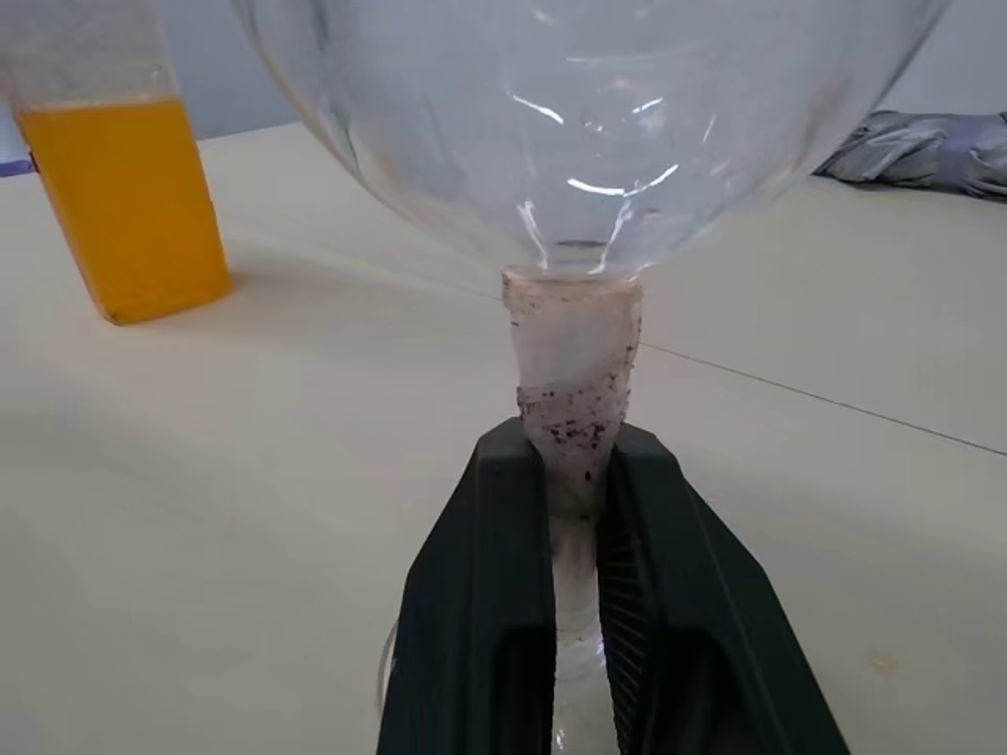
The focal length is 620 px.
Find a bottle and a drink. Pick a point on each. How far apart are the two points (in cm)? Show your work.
Bottle: at (99, 110), depth ≈ 22.6 cm
Drink: at (120, 169), depth ≈ 23.8 cm
Offset in the image plane ≈ 1.8 cm
Depth offset = 23.8 - 22.6 = 1.2 cm
Distance = √(offset in the image plane² + depth offset²) = √(1.8² + 1.2²) = 2.2 cm
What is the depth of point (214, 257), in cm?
27.4
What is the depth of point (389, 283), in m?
0.286
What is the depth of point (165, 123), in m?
0.242
